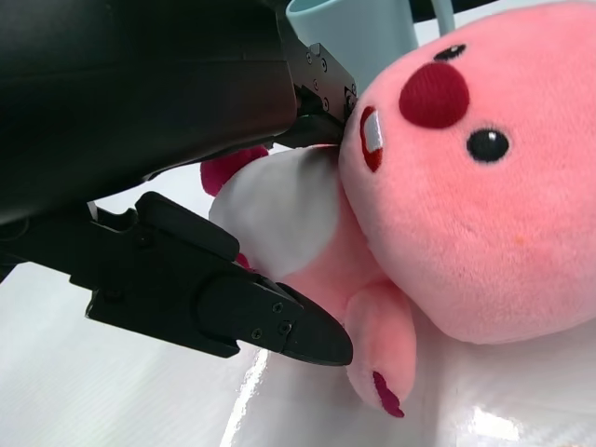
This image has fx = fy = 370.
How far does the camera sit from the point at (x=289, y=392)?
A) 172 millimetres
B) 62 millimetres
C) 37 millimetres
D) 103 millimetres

A

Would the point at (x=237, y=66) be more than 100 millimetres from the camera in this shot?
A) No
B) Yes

A

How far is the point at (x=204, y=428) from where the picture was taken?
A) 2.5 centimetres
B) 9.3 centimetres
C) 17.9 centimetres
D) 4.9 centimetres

C

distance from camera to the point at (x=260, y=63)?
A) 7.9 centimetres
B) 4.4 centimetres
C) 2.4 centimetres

A

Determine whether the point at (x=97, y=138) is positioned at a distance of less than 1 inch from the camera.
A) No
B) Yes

A

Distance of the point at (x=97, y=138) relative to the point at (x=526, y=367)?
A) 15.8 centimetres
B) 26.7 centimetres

A

